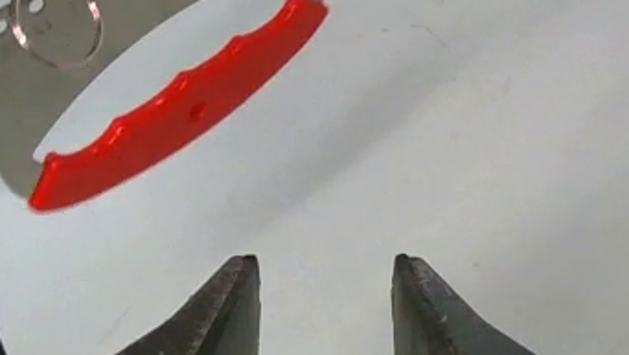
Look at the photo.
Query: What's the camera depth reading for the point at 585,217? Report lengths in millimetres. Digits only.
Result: 393
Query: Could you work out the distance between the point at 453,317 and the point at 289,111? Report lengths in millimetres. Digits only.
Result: 374
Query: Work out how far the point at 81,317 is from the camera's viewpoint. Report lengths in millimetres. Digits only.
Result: 444
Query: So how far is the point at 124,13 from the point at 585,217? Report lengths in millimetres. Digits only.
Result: 273
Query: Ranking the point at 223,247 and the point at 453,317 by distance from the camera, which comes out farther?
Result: point at 223,247
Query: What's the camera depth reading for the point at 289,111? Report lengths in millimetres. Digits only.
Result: 476
